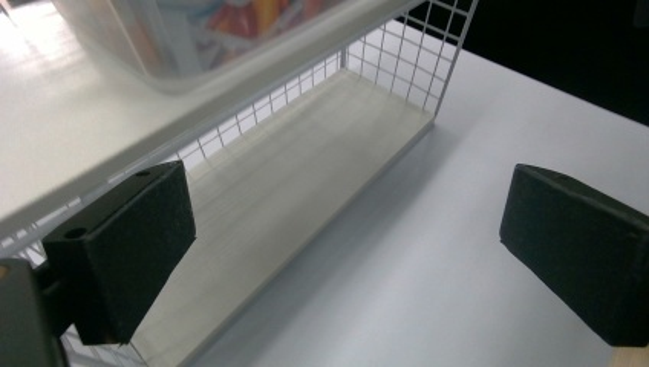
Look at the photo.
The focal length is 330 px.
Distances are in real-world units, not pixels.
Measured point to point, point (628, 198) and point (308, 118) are 37.1 centimetres apart.
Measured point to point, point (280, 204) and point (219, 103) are 19.4 centimetres apart.
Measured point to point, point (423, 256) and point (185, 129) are 25.3 centimetres apart.
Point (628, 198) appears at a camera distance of 36.4 centimetres.
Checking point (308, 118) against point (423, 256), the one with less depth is point (423, 256).
